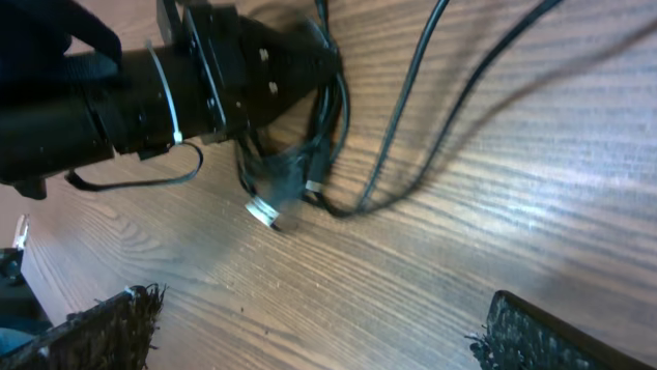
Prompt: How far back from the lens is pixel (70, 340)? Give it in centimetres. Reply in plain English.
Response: The depth is 6.4cm.

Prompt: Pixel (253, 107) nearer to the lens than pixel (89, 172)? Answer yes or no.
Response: yes

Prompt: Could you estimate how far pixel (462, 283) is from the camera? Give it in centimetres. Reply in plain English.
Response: The camera is 19.6cm from pixel (462, 283).

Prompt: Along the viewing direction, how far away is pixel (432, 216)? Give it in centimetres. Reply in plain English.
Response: Pixel (432, 216) sits about 20.9cm away.

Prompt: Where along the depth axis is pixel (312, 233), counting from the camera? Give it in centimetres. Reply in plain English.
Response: Its depth is about 26.4cm.

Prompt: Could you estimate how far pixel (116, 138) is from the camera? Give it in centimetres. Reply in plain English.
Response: The camera is 17.2cm from pixel (116, 138).

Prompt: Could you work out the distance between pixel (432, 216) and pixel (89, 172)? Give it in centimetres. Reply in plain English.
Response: 58.4cm

